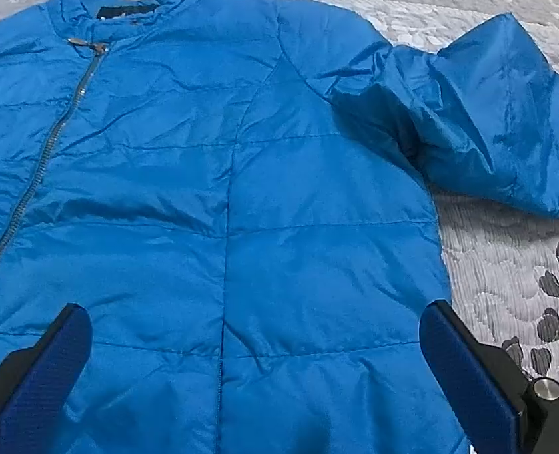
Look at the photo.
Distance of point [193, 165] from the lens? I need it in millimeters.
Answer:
~226 millimeters
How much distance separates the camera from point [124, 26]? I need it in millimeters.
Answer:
~310 millimeters
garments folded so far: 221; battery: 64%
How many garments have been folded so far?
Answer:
221 garments have been folded so far.
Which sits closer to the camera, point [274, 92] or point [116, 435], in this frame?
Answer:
Point [116, 435]
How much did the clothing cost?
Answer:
Can't tell from the photo
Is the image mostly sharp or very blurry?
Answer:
Mostly sharp
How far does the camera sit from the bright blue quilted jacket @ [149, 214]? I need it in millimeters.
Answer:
~208 millimeters
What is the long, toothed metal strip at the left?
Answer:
A zipper
